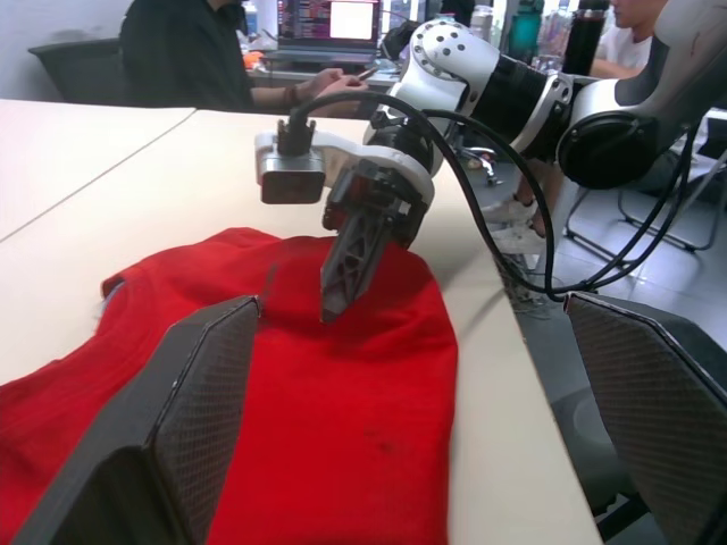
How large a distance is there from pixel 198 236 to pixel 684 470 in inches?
13.72

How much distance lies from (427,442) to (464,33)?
0.275 metres

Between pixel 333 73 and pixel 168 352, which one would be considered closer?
pixel 168 352

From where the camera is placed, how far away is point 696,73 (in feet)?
0.887

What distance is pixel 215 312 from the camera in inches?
3.23

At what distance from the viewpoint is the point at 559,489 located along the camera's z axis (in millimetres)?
186

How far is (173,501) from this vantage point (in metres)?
0.059

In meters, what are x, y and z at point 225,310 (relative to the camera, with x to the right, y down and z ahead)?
(-0.026, 0.008, 0.084)

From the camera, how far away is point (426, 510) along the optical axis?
0.173 m

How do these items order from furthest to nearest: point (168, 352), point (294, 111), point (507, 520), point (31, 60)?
point (31, 60) → point (294, 111) → point (507, 520) → point (168, 352)

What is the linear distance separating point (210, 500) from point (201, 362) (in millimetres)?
22

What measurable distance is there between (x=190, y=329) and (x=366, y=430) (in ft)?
0.476

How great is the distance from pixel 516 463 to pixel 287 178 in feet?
0.604

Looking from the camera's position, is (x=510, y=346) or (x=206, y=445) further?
(x=510, y=346)

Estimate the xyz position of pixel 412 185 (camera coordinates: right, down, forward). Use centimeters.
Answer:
(3.0, -5.1, 26.7)

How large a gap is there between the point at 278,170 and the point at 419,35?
0.163m

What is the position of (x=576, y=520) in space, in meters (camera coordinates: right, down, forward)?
(0.086, 0.100, 0.176)

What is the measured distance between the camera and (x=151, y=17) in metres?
0.904

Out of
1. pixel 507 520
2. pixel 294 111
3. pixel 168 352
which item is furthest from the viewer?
pixel 294 111

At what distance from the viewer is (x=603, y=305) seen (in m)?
0.088

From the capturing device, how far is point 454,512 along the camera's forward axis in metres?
0.174

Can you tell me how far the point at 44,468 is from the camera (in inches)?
6.96
